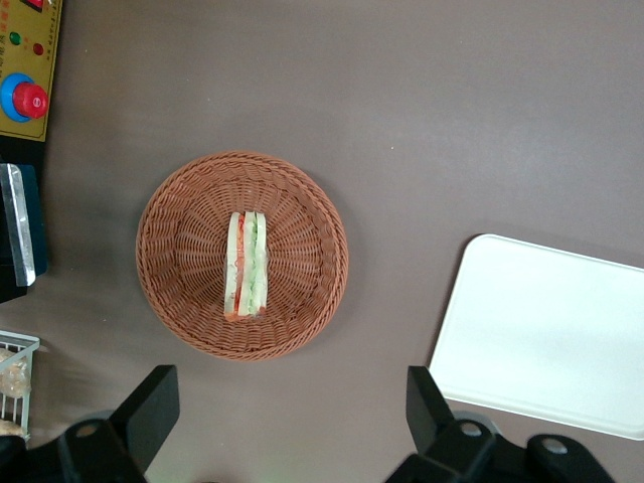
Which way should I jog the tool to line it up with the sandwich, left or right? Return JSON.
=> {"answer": "left"}
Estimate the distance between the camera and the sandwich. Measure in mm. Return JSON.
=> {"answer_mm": 504}
